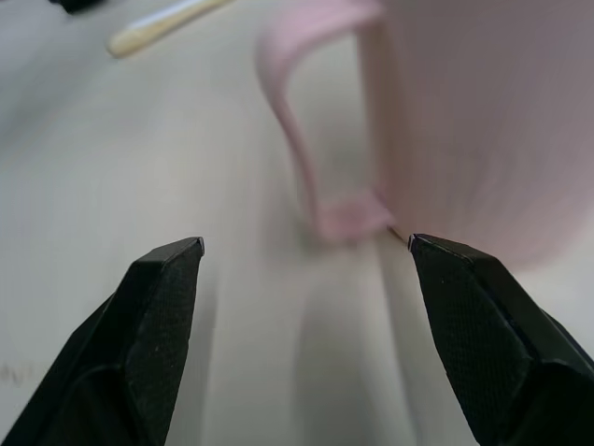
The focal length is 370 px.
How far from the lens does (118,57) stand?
0.301m

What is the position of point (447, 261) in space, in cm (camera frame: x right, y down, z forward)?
(3.3, 0.8, 8.1)

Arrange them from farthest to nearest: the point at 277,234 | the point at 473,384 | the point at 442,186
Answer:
the point at 277,234
the point at 442,186
the point at 473,384

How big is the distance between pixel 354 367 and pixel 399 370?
13 mm

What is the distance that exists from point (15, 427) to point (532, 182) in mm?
113

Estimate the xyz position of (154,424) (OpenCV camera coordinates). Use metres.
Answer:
(-0.025, 0.036, 0.064)

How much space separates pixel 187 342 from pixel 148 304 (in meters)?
0.022

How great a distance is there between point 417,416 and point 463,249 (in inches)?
2.07

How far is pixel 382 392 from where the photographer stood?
0.109 meters

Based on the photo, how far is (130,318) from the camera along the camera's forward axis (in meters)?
0.062

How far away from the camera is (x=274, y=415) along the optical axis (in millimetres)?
110

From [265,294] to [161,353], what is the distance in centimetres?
7.0

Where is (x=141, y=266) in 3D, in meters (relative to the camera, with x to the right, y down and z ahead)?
(-0.032, 0.009, 0.075)

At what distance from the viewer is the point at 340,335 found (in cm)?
12.2

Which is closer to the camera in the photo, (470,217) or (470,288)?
(470,288)

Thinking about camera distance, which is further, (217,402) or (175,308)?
(217,402)

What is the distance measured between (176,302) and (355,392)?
6.3 cm

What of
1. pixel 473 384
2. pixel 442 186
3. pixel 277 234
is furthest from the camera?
pixel 277 234

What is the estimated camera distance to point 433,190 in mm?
107

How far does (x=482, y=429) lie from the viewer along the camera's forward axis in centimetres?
6.7

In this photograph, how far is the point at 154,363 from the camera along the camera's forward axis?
2.55 inches

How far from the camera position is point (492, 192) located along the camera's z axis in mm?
96

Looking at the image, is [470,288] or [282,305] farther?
[282,305]
